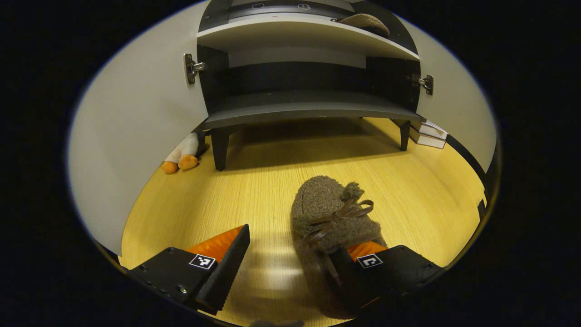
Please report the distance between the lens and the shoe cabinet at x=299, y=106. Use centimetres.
20.1 centimetres
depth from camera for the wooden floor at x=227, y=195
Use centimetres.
21.2 centimetres
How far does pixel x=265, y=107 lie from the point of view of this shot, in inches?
8.1 inches
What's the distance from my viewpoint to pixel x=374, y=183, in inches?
8.2 inches
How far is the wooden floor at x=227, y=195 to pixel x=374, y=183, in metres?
0.240 metres
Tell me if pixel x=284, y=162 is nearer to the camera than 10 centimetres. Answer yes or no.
No
